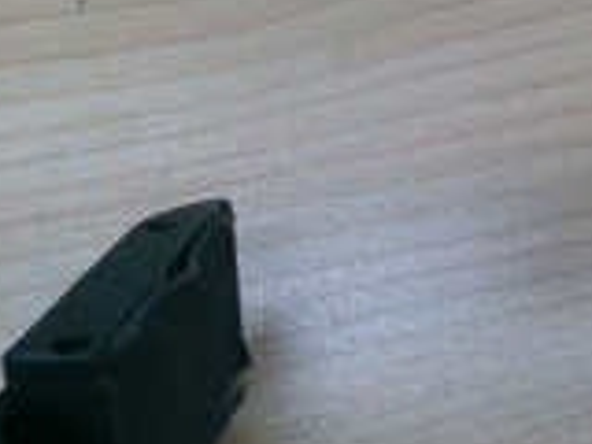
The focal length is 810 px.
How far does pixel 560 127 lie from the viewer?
0.118m

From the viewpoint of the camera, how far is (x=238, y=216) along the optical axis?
119 millimetres

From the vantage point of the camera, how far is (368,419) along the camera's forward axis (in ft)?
0.334

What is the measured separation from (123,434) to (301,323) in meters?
0.045

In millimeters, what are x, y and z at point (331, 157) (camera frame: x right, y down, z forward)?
(6, -10, 121)

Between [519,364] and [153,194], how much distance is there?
0.058m

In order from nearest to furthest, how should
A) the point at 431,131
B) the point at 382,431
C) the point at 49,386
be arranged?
the point at 49,386, the point at 382,431, the point at 431,131

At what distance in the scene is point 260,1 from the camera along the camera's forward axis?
0.138m

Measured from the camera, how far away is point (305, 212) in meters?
0.117

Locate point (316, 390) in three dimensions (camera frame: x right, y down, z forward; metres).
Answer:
(0.003, 0.022, 0.105)

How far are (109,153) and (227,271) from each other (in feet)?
0.152

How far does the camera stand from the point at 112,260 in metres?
0.079

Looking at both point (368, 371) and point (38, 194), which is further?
point (38, 194)

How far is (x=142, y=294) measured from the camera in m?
0.073

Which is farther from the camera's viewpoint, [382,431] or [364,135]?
[364,135]

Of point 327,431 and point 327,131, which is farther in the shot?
point 327,131

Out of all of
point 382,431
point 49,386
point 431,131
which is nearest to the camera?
point 49,386

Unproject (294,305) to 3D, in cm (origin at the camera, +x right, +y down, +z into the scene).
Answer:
(0.0, 1.1, 11.1)

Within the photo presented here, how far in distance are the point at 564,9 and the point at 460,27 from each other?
1.8cm

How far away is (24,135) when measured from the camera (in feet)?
0.429

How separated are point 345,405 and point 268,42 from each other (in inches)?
2.42

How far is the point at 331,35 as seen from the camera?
5.21 inches
